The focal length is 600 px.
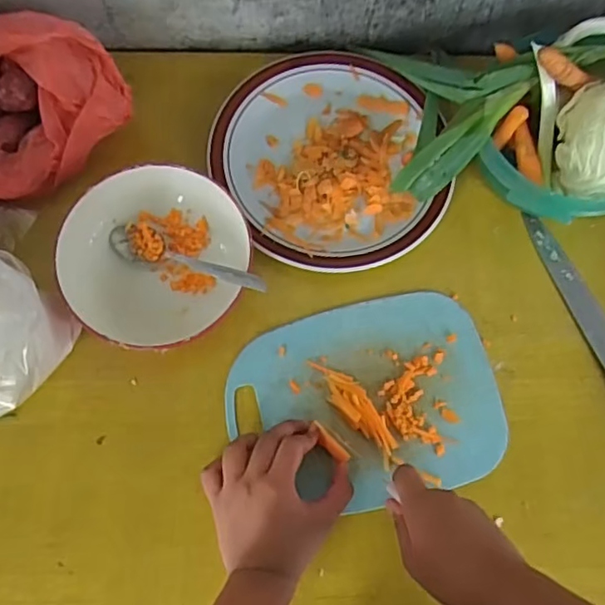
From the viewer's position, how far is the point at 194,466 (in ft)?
1.817

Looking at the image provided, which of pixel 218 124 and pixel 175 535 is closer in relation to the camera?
pixel 175 535

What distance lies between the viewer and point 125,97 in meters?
0.589

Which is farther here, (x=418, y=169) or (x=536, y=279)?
(x=536, y=279)

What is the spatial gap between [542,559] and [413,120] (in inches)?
17.17

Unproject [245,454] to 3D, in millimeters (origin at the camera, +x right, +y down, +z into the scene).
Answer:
(-49, 130, 516)

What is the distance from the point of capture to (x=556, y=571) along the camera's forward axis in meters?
0.528

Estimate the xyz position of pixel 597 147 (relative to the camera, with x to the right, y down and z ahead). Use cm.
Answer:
(26.1, -13.7, 53.4)

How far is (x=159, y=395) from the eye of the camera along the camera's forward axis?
56.4 cm

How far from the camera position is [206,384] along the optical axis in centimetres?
57.1

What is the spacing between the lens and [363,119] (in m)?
0.625

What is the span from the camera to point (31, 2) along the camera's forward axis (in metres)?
0.594

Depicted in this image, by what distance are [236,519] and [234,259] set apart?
22.7cm

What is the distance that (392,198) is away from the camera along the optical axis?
0.602 m

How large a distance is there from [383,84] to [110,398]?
0.421 m

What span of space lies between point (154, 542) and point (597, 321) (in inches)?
18.19

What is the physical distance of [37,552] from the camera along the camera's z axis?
1.699ft

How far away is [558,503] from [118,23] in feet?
2.105

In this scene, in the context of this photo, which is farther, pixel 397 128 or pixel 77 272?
pixel 397 128

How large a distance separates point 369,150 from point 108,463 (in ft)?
1.283

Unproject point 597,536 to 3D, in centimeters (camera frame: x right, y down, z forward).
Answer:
(26.2, 20.8, 53.6)
